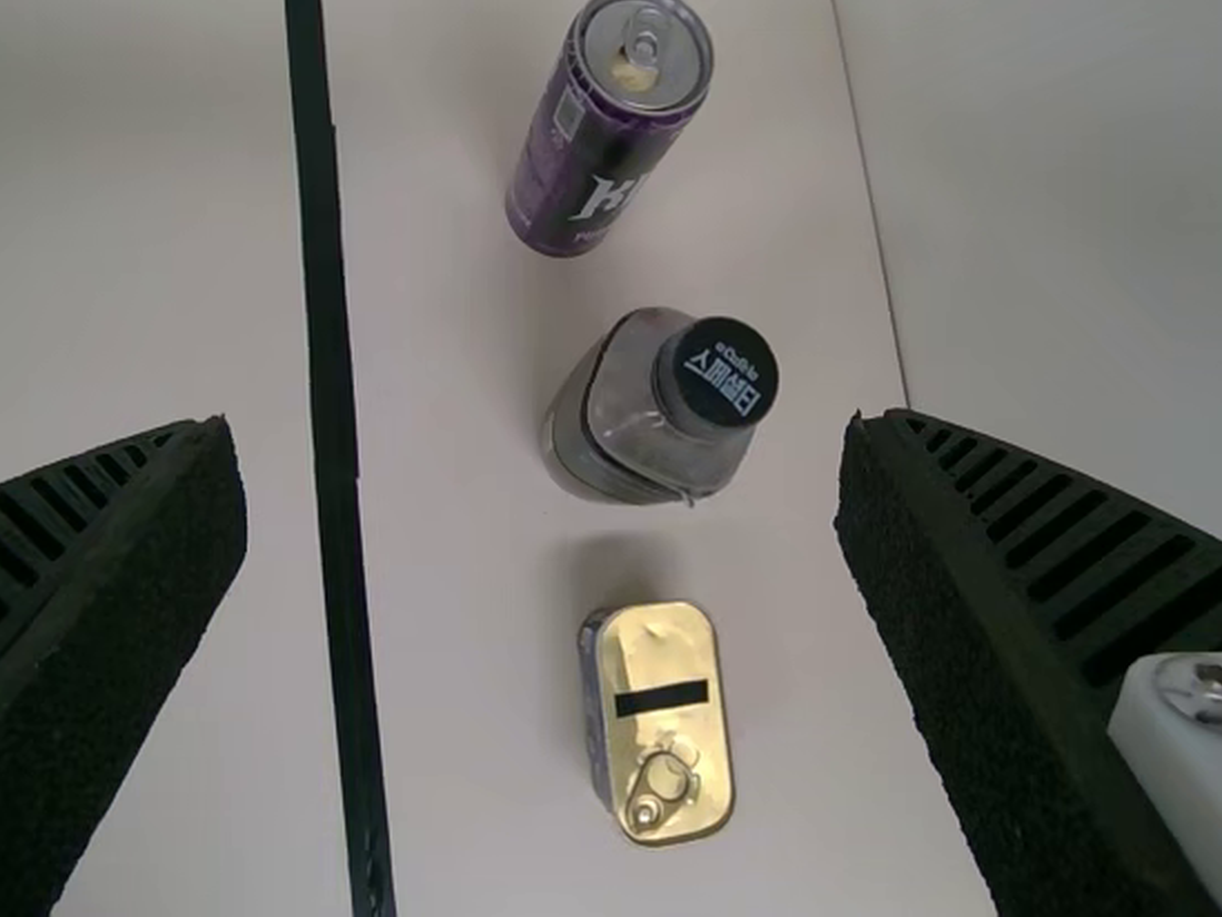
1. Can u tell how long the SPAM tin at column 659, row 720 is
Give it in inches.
close to 3.9 inches
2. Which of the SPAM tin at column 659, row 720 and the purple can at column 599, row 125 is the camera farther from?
The SPAM tin is farther.
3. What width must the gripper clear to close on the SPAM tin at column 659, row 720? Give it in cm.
The SPAM tin at column 659, row 720: about 6.0 centimeters.
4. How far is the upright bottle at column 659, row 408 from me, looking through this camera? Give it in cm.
About 29.8 centimeters from the camera.
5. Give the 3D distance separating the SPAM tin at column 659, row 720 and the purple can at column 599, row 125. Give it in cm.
The distance is about 25.0 centimeters.
